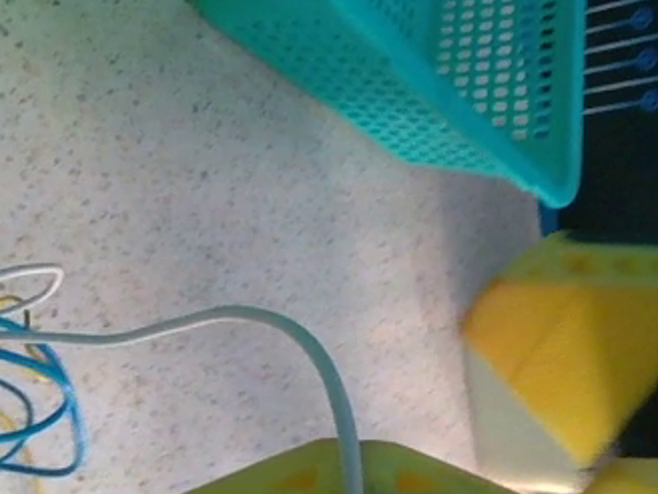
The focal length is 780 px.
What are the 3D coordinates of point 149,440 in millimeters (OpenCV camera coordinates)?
(-75, 81, 334)

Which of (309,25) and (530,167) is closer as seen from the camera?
(309,25)

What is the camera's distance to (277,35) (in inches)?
14.09

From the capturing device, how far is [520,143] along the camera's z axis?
18.71 inches

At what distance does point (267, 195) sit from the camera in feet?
1.32

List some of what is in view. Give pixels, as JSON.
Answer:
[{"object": "white strand", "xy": [227, 314]}]

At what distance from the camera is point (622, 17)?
68.3 centimetres

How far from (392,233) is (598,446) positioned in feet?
1.01

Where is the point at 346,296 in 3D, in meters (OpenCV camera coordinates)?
(0.010, 0.027, 0.449)

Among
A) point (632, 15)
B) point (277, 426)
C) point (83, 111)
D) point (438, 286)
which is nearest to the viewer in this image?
point (83, 111)

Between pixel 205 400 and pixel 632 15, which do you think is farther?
pixel 632 15

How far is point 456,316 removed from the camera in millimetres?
545

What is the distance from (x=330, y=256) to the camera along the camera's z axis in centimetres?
44.0

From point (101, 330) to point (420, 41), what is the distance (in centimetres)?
30.9

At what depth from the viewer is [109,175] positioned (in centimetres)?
32.7

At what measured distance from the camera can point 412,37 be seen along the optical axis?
51.8cm

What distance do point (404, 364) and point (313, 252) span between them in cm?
10.8

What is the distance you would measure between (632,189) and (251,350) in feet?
1.45
